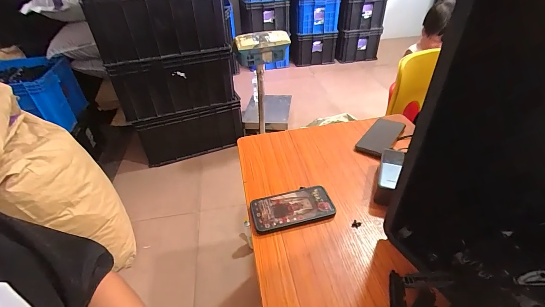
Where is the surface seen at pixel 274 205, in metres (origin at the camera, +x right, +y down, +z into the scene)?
(0.005, 0.106, 0.562)

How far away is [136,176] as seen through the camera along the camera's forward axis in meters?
1.656

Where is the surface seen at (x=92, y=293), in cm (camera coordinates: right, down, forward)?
(-22.7, 17.8, 34.8)

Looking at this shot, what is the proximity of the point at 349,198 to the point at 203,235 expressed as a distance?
2.936 feet

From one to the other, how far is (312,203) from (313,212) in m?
0.025

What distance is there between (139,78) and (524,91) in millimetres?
1443

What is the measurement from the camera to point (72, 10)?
1.484m

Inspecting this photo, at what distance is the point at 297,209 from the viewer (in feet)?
1.808

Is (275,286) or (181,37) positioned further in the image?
(181,37)

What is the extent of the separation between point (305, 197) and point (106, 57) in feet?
4.392

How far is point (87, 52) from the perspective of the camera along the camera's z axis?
63.07 inches

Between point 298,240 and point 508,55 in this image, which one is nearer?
point 508,55

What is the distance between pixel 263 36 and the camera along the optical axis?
1.328m

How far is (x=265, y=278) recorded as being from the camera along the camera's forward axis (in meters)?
0.455

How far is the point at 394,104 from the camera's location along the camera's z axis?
101.6cm

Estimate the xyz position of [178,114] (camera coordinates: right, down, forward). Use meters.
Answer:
(-0.526, -0.220, 1.544)

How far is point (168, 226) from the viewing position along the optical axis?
1325 millimetres

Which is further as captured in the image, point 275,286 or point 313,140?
point 313,140

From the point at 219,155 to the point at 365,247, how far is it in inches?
57.39

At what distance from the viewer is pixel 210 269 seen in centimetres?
114.9

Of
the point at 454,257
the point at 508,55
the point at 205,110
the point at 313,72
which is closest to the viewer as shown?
the point at 508,55

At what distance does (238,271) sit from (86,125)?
1.600 m

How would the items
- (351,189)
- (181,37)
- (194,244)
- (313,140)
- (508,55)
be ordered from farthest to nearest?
(181,37), (194,244), (313,140), (351,189), (508,55)
